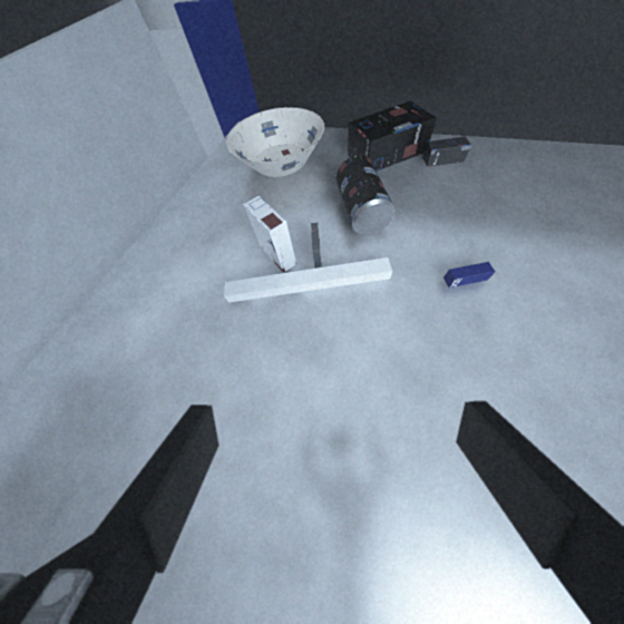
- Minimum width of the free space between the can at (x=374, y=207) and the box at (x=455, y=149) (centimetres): 12.1
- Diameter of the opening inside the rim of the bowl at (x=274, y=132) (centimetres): 19.4
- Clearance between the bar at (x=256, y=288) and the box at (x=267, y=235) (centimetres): 1.5
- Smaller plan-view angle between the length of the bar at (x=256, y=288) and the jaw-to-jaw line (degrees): 6
